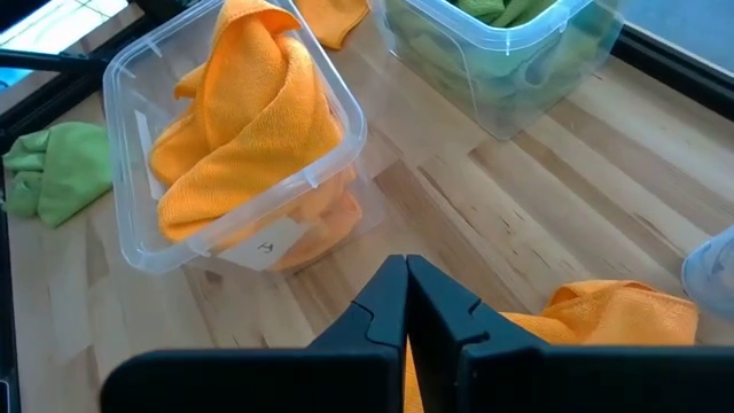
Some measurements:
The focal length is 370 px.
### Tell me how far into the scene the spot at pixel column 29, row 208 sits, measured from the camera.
52.0 cm

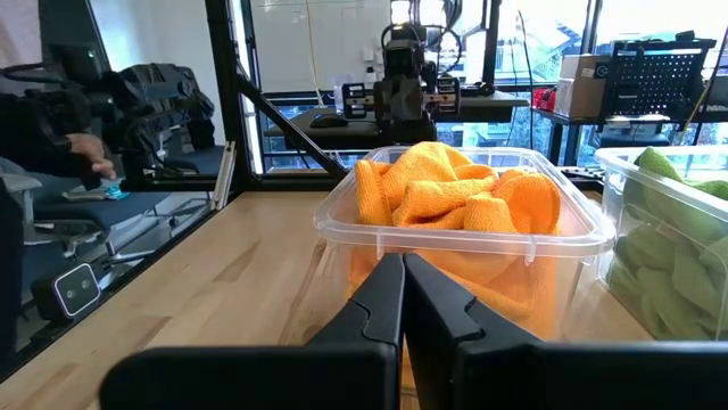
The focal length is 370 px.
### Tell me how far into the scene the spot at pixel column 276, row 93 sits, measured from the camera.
384.3 cm

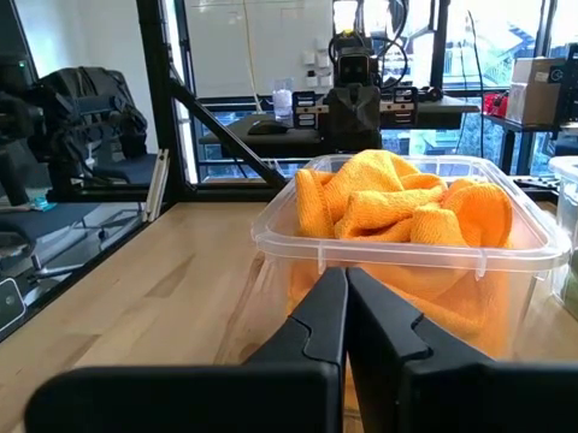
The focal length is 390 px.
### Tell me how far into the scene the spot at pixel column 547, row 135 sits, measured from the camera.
253.1 cm

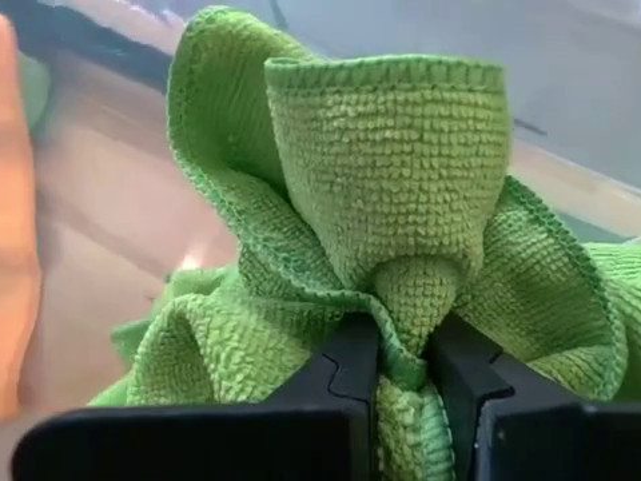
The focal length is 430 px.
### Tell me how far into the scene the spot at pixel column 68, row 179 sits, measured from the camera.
26.9 cm

